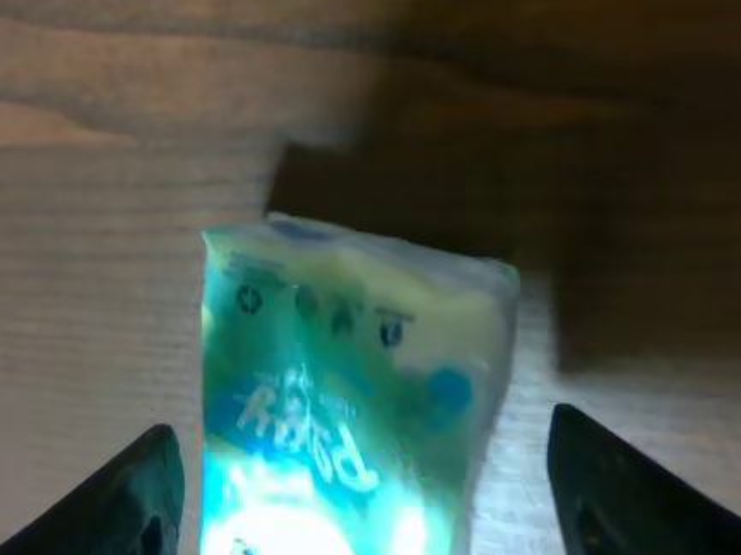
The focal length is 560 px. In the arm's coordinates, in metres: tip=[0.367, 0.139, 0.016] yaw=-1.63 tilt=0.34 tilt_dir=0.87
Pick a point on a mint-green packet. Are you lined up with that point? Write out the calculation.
Mint-green packet: pixel (361, 321)
Spot straight below the gripper: (349, 469)
Gap right in the image ≈ 0.003 m
Gap up in the image ≈ 0.029 m
Image right, in the arm's axes = (cos(yaw), sin(yaw)) = (cos(-1.63), sin(-1.63)) = (-0.059, -0.998)
Image up, in the arm's axes = (-sin(yaw), cos(yaw)) = (0.998, -0.059)
Move = gap right × image right + gap up × image up = 0.003 × (-0.059, -0.998) + 0.029 × (0.998, -0.059) = (0.029, -0.005) m
Goal = tip + move = (0.367, 0.139) + (0.029, -0.005) = (0.396, 0.134) m
Length of the move = √(0.029² + (-0.005)²) = 0.029 m
Lined up (within 0.02 m)? 0.029 ≥ 0.02, so no
